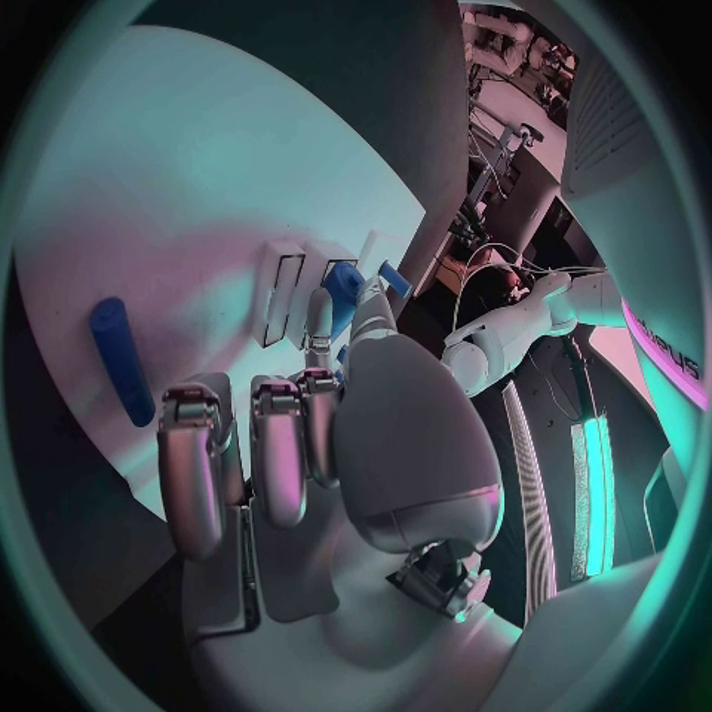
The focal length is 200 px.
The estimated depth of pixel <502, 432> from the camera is 76 inches.
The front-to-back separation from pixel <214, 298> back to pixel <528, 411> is 70 inches.
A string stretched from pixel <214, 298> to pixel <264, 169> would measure 2 inches.
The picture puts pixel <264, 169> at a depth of 3 inches.
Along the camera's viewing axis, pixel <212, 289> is 3 inches out.
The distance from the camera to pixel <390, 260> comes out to 10 inches.
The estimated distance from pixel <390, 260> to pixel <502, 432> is 101 inches.
